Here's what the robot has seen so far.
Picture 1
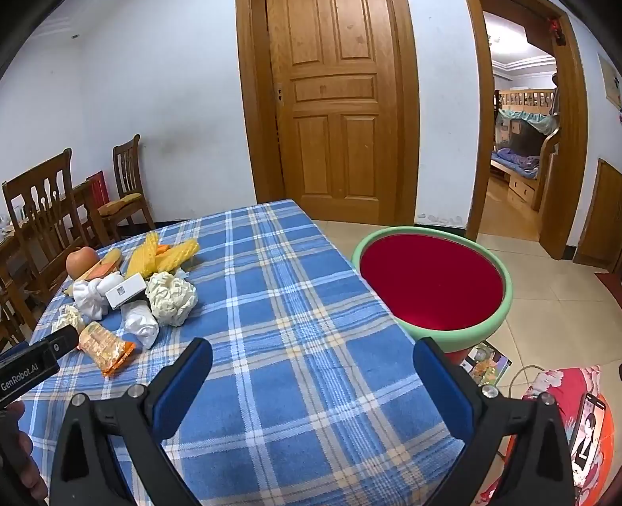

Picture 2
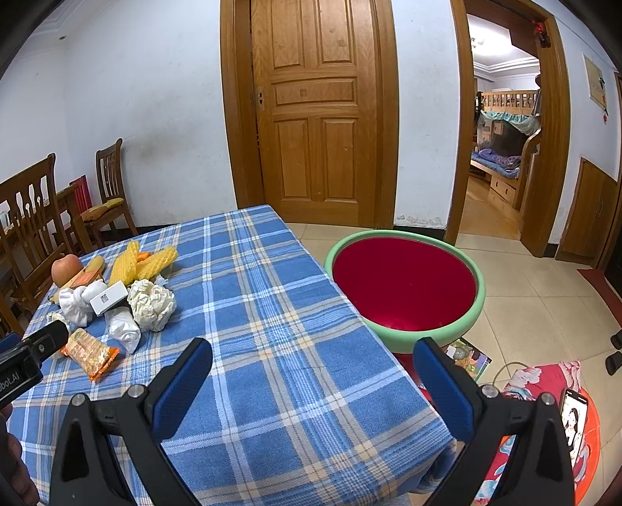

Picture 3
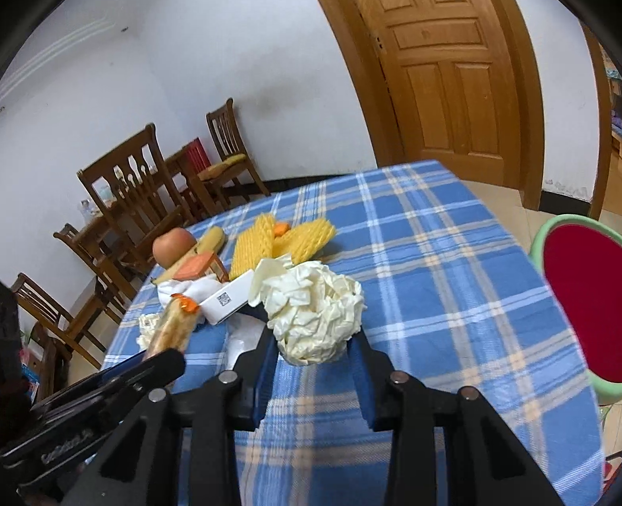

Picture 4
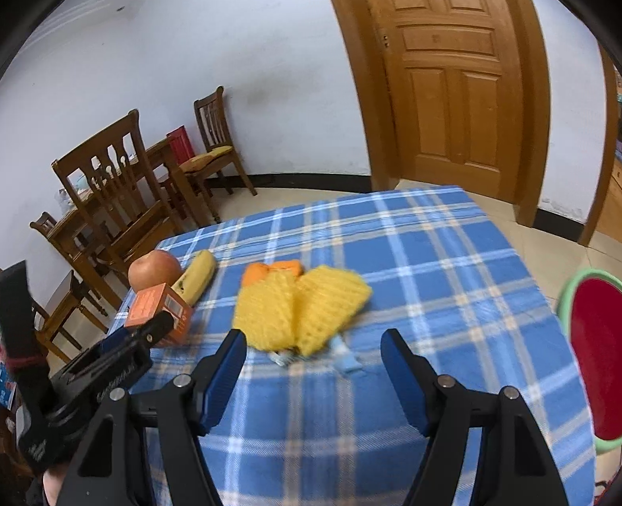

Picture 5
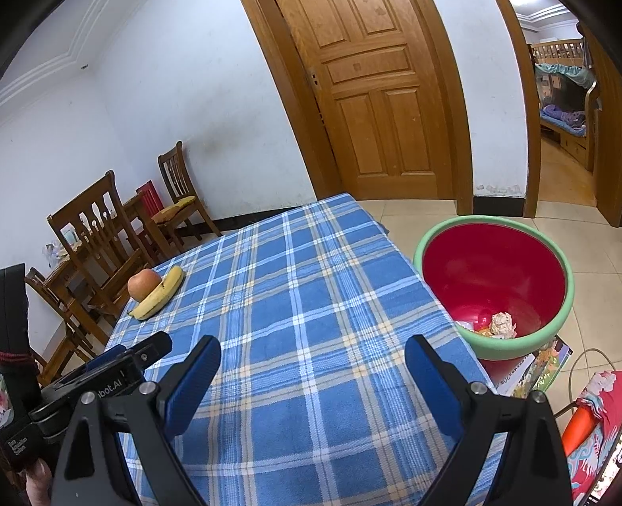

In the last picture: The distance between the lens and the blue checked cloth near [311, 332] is 24.6 centimetres.
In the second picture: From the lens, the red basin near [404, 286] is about 46.8 centimetres away.
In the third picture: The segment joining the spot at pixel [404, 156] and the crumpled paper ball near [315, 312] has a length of 162.5 centimetres.
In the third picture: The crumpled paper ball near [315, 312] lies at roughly 9.8 centimetres from the camera.
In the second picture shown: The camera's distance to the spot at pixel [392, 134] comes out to 113.9 centimetres.
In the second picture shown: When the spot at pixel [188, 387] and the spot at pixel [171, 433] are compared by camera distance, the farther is the spot at pixel [188, 387].
